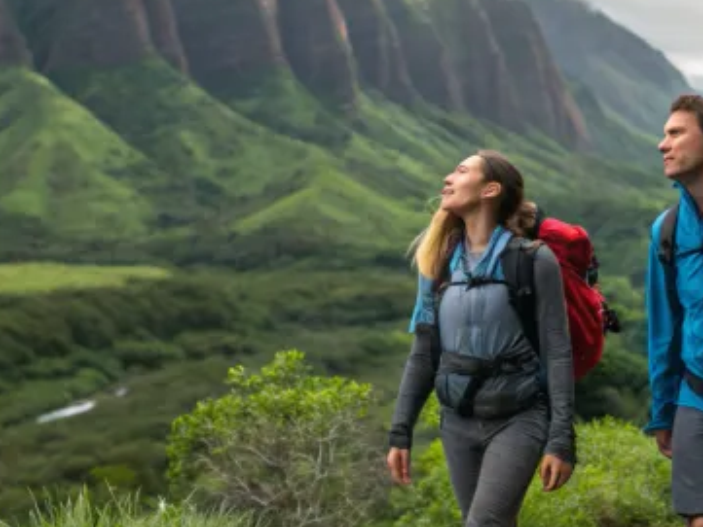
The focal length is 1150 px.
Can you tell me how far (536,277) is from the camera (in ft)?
18.6

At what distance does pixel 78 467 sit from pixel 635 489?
65351 mm

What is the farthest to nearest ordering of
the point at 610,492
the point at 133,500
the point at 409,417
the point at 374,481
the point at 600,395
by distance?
the point at 600,395, the point at 374,481, the point at 610,492, the point at 133,500, the point at 409,417

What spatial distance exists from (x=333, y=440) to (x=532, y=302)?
1008 centimetres

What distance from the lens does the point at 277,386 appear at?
50.7ft

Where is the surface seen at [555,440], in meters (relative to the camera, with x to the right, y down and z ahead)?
(0.98, 0.85, 5.48)

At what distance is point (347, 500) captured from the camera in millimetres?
15851

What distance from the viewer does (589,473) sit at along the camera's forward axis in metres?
12.8

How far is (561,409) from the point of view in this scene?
18.2 feet

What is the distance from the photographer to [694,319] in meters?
5.20

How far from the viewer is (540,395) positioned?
5.73 m

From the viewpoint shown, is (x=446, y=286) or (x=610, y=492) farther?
(x=610, y=492)

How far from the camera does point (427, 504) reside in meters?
15.0

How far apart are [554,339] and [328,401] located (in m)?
9.24

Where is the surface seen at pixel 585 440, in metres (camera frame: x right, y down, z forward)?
(3.49, 2.64, 17.07)

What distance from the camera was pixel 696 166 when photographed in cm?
520

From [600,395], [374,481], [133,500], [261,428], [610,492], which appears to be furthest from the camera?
[600,395]

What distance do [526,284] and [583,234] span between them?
0.49 meters

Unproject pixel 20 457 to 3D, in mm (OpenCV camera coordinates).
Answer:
(-22164, 13089, 79752)

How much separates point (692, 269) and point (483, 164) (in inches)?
48.8

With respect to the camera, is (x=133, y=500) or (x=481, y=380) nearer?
(x=481, y=380)

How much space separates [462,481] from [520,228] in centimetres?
134

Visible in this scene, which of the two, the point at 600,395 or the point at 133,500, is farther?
the point at 600,395
